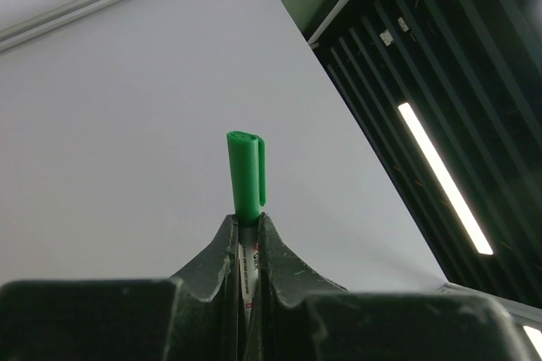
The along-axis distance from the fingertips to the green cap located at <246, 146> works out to 0.009 metres.
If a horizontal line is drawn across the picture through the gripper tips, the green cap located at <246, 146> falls above it.
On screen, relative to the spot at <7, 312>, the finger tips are higher.
